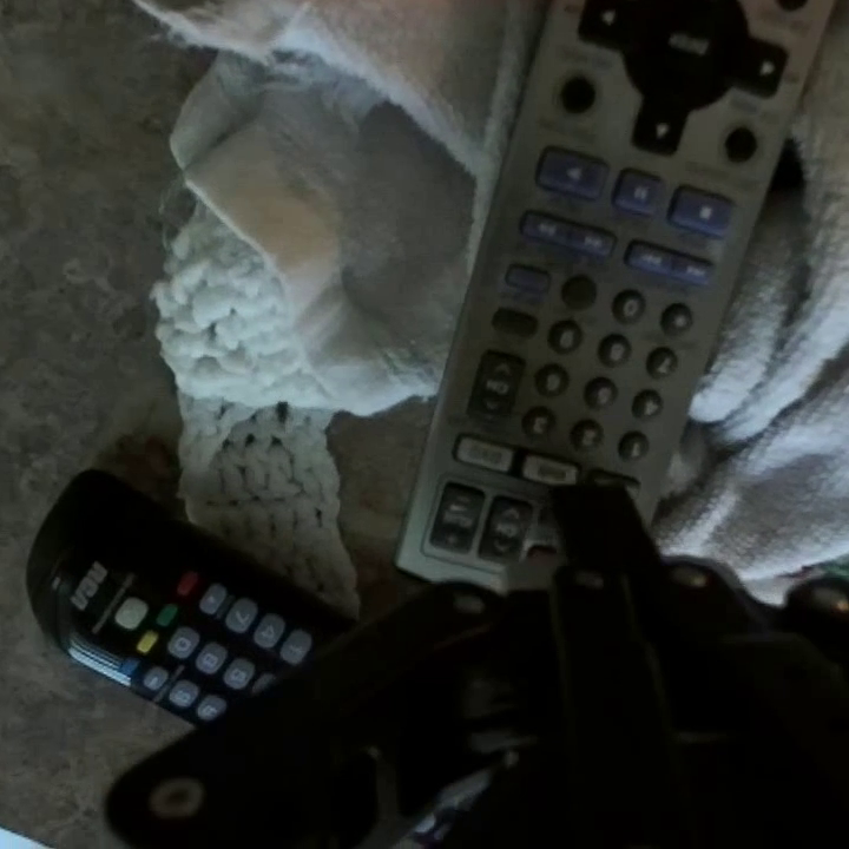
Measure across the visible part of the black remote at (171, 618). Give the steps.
Real span ≈ 4.5 cm
Endpoints: (130, 689), (217, 541)
Span in the image = √((217 - 130)² + (689 - 541)²) = 172 px
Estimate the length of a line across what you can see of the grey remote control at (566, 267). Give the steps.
Real span ≈ 4.9 cm
Endpoints: (483, 238), (721, 321)
Span in the image = √((721 - 483)² + (321 - 238)²) = 252 px
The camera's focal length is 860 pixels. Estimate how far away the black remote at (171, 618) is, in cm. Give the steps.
Depth = focal length · real span / span in the image = 860 · 4.5 / 172 = 22.5 cm
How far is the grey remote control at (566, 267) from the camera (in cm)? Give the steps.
Depth = focal length · real span / span in the image = 860 · 4.9 / 252 = 16.7 cm
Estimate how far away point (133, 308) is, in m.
0.228
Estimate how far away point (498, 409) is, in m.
0.168
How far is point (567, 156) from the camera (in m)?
0.158
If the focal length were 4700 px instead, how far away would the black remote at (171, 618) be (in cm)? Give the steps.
Depth = focal length · real span / span in the image = 4700 · 4.5 / 172 = 123.0 cm
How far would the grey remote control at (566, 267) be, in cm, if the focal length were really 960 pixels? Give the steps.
Depth = focal length · real span / span in the image = 960 · 4.9 / 252 = 18.7 cm
